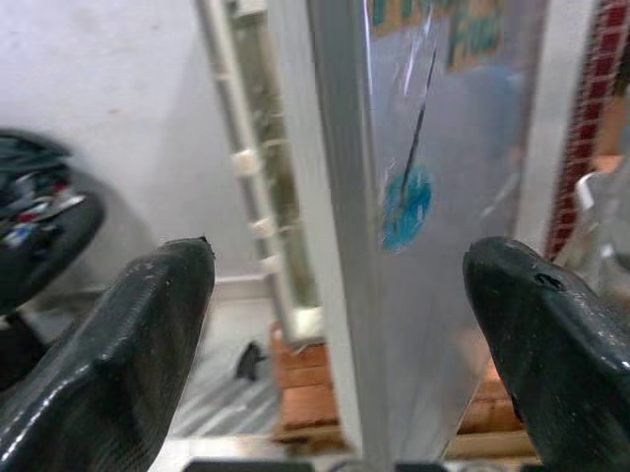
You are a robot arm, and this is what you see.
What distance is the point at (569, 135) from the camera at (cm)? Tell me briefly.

99.9 cm from the camera.

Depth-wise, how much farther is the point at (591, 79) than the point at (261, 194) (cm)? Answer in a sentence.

That's about 26.2 cm.

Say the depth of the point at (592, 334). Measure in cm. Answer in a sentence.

The point at (592, 334) sits about 6.1 cm away.

